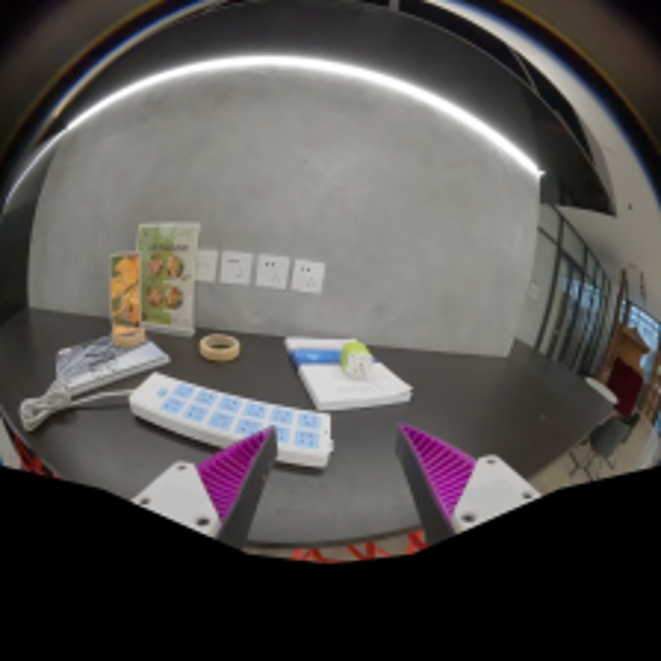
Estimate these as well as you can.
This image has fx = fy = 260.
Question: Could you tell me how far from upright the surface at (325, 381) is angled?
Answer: 89°.

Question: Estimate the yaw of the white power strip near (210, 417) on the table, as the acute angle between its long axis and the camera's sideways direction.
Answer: 0°.

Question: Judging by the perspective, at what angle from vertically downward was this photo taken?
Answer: 71°.

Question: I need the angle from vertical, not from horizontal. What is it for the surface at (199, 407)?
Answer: 87°.

